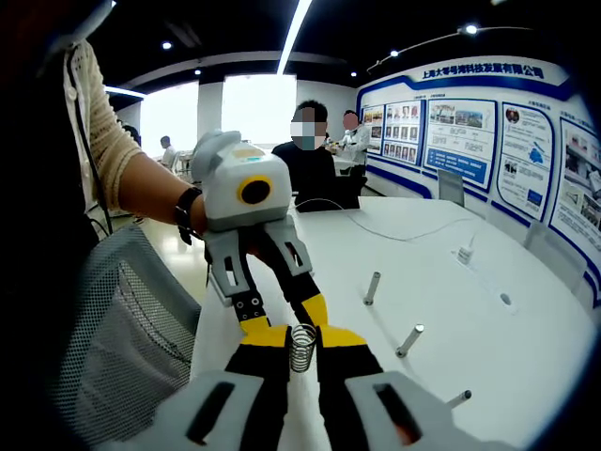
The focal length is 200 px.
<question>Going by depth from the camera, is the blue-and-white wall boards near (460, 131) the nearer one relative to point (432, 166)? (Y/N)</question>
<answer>Y</answer>
